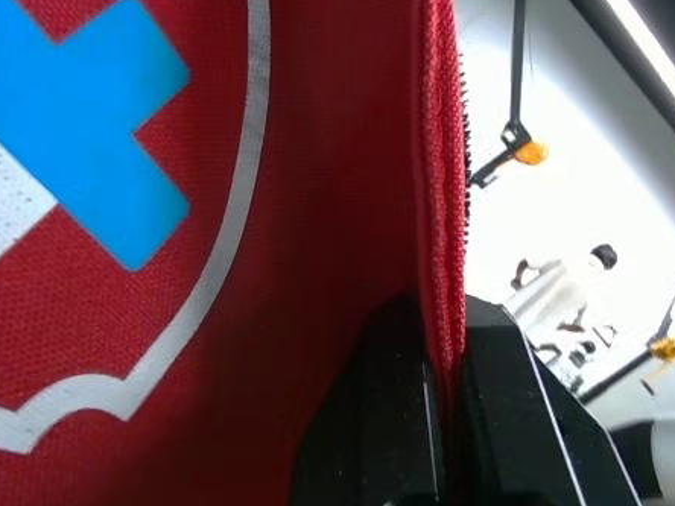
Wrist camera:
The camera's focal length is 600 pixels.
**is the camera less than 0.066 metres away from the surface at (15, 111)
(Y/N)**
N.

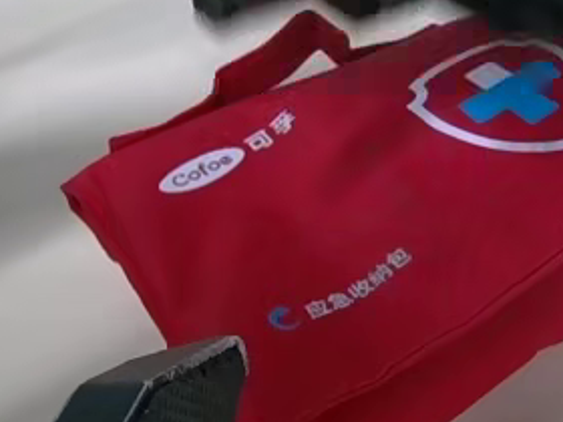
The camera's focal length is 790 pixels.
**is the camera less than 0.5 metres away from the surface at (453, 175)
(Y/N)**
Y.

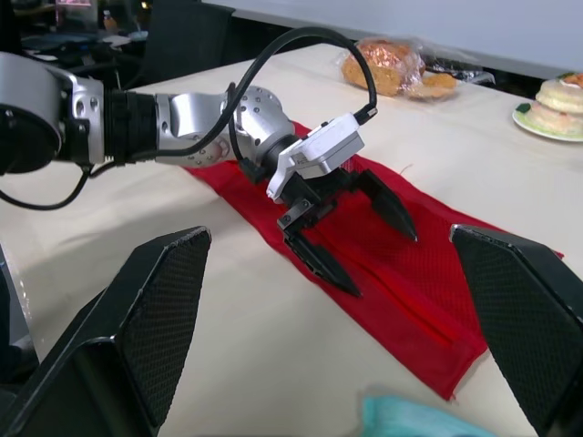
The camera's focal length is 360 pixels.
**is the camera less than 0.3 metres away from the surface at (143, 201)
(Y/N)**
N.

